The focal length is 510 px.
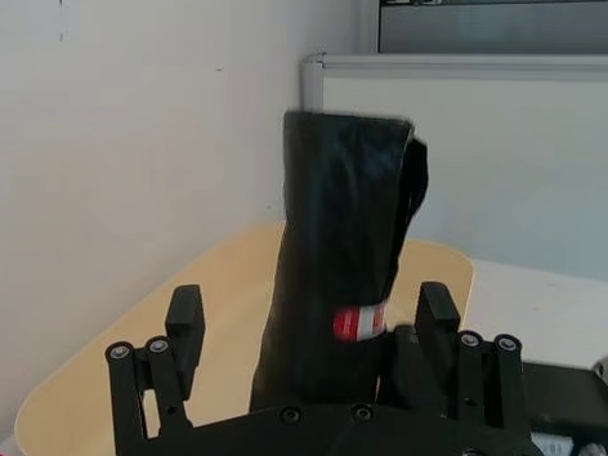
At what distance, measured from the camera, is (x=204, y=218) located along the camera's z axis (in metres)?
0.624

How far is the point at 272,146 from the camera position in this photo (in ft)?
2.497

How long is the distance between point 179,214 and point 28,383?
0.771 feet

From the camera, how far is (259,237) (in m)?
0.558

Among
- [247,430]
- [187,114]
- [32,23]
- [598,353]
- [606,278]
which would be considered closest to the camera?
[247,430]

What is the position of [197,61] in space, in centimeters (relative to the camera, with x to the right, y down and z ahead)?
(-11.7, -18.3, 57.0)

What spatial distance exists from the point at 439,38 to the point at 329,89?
11.24 inches

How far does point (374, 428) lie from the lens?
0.348ft

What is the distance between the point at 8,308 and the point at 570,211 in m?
0.684

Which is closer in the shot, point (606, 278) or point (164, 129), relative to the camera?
point (164, 129)

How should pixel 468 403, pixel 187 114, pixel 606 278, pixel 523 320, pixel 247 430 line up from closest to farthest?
pixel 247 430, pixel 468 403, pixel 523 320, pixel 187 114, pixel 606 278

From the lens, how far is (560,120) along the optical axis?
2.196 feet

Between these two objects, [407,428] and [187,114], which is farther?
[187,114]

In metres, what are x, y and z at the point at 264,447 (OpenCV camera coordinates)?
(-0.008, 0.045, 0.102)

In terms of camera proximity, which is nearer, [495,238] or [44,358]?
[44,358]

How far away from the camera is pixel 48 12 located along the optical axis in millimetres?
397

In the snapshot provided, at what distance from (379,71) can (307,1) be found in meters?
0.166

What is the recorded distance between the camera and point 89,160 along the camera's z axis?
1.473 ft

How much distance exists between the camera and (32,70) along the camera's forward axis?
0.390 m

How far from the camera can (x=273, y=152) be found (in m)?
0.769

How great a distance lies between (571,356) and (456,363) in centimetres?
39.1

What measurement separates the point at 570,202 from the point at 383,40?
472mm

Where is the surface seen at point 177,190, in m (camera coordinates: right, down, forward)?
(-0.141, -0.042, 0.568)
